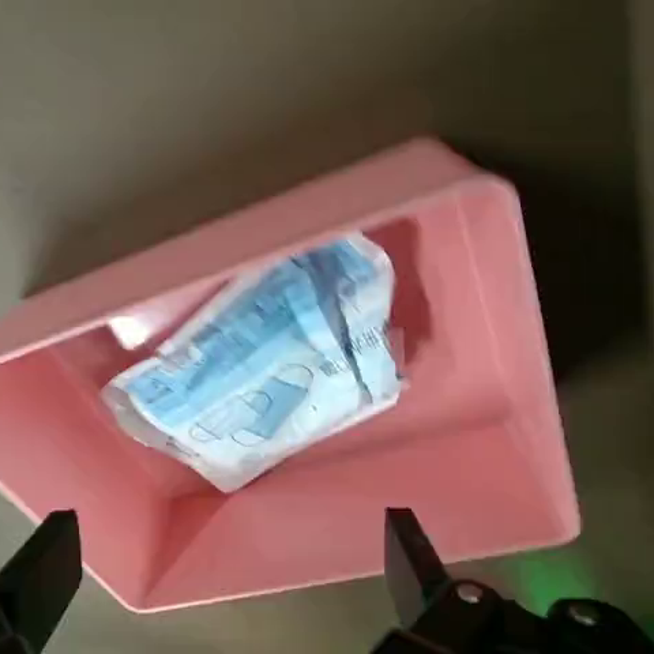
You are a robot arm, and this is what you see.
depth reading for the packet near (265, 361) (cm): 35.0
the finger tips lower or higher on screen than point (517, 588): higher
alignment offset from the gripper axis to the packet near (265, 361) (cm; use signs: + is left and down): [-0.7, -1.1]
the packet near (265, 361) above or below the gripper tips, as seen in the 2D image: above
